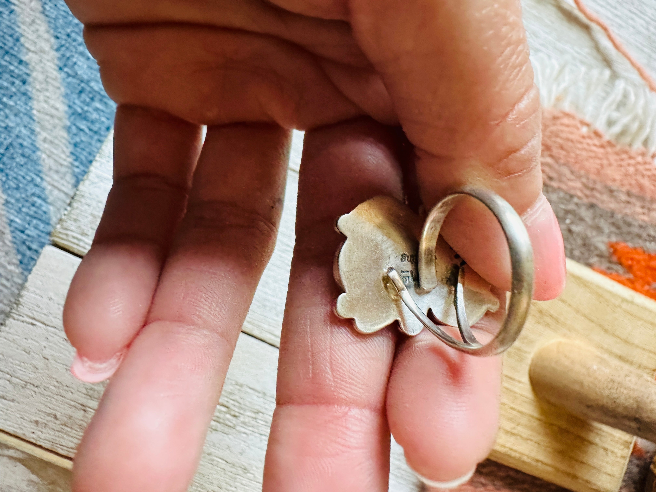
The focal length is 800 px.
the silver ring broader than 50 millimeters
Answer:
nope
What's the depth of the silver ring in this frame, in mm?
Answer:
98 millimeters
